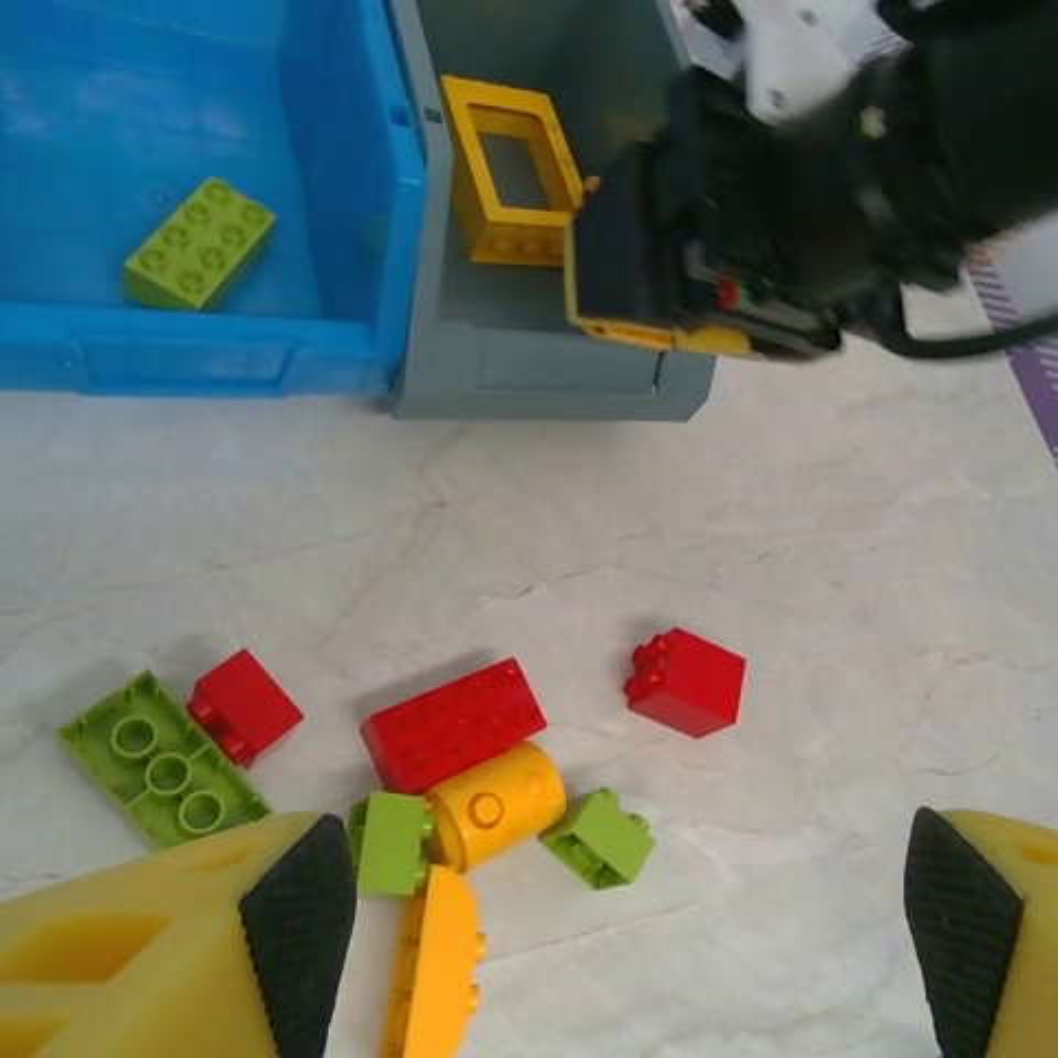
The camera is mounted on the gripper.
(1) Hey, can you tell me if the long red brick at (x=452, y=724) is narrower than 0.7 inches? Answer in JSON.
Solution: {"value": false}
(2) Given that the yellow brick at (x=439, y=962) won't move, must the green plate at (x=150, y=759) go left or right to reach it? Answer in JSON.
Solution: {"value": "right"}
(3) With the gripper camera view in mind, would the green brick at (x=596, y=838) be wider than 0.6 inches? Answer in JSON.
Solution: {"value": true}
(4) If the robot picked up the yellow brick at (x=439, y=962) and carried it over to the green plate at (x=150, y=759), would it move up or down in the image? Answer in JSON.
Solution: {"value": "up"}
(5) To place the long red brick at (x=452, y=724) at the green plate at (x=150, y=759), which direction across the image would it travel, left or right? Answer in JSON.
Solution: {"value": "left"}
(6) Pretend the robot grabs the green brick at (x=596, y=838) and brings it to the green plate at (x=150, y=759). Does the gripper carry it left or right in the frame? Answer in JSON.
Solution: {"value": "left"}
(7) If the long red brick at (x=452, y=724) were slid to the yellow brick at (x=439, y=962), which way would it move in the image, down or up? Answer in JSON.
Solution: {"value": "down"}
